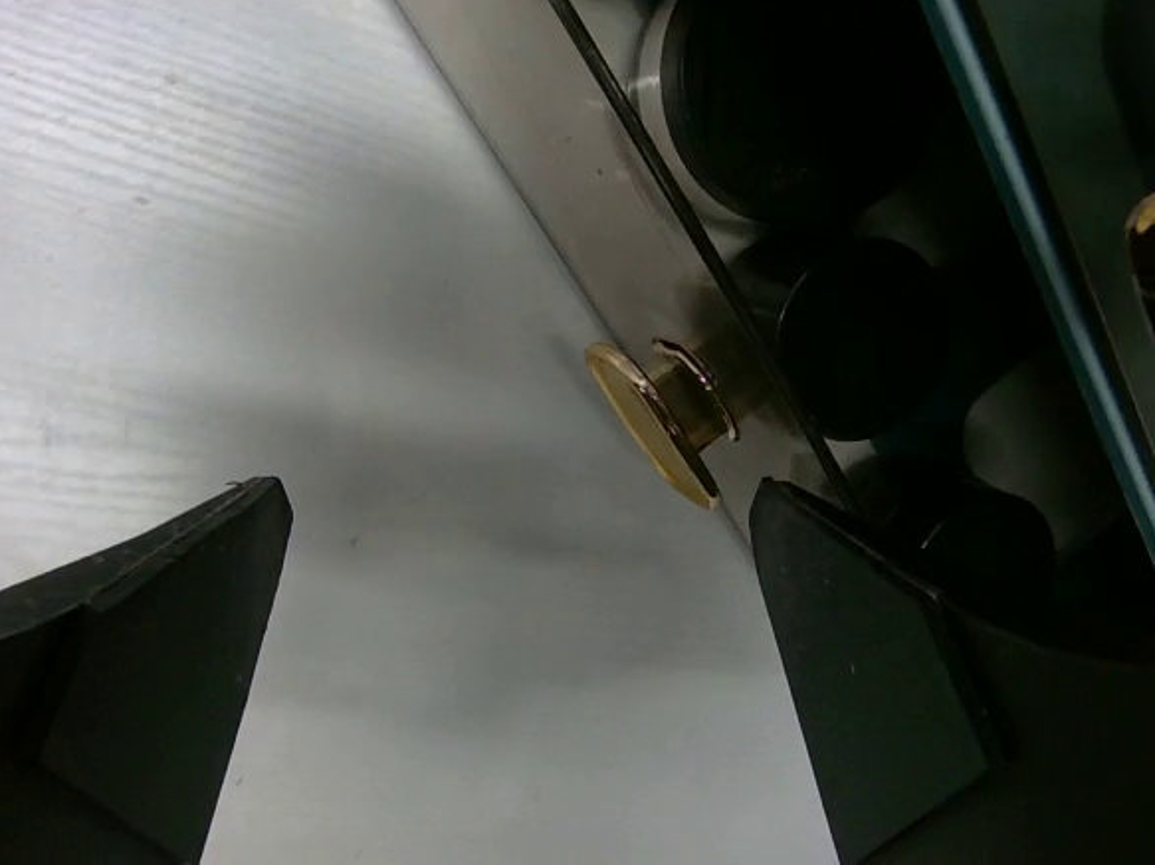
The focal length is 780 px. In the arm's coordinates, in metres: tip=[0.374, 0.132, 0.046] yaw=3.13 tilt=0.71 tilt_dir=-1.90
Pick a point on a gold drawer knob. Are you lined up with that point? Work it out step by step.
Gold drawer knob: pixel (658, 426)
Spot straight below the gripper: (469, 438)
Gap right in the image ≈ 0.037 m
Gap up in the image ≈ 0.007 m
Image right, in the arm's axes = (cos(yaw), sin(yaw)) = (cos(3.13), sin(3.13)) = (-1.000, 0.012)
Image up, in the arm's axes = (-sin(yaw), cos(yaw)) = (-0.012, -1.000)
Move = gap right · image right + gap up · image up = 0.037 · (-1.000, 0.012) + 0.007 · (-0.012, -1.000) = (-0.037, -0.007) m
New position = tip + move = (0.374, 0.132) + (-0.037, -0.007) = (0.337, 0.125) m
Distance to move = √((-0.037)² + (-0.007)²) = 0.038 m
Lined up (within 0.02 m)? 0.038 ≥ 0.02, so no
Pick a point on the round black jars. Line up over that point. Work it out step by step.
Round black jars: pixel (789, 82)
Spot straight below the gripper: (469, 438)
Gap right in the image ≈ 0.058 m
Gap up in the image ≈ 0.079 m
Image right, in the arm's axes = (cos(yaw), sin(yaw)) = (cos(3.13), sin(3.13)) = (-1.000, 0.012)
Image up, in the arm's axes = (-sin(yaw), cos(yaw)) = (-0.012, -1.000)
Move = gap right · image right + gap up · image up = 0.058 · (-1.000, 0.012) + 0.079 · (-0.012, -1.000) = (-0.059, -0.078) m
New position = tip + move = (0.374, 0.132) + (-0.059, -0.078) = (0.315, 0.054) m
Distance to move = √((-0.059)² + (-0.078)²) = 0.098 m
Already lined up (within 0.02 m)? 0.098 ≥ 0.02, so no
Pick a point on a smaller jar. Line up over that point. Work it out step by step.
Smaller jar: pixel (858, 335)
Spot straight below the gripper: (469, 438)
Gap right in the image ≈ 0.075 m
Gap up in the image ≈ 0.028 m
Image right, in the arm's axes = (cos(yaw), sin(yaw)) = (cos(3.13), sin(3.13)) = (-1.000, 0.012)
Image up, in the arm's axes = (-sin(yaw), cos(yaw)) = (-0.012, -1.000)
Move = gap right · image right + gap up · image up = 0.075 · (-1.000, 0.012) + 0.028 · (-0.012, -1.000) = (-0.075, -0.027) m
New position = tip + move = (0.374, 0.132) + (-0.075, -0.027) = (0.299, 0.105) m
Distance to move = √((-0.075)² + (-0.027)²) = 0.080 m
Already lined up (within 0.02 m)? 0.080 ≥ 0.02, so no
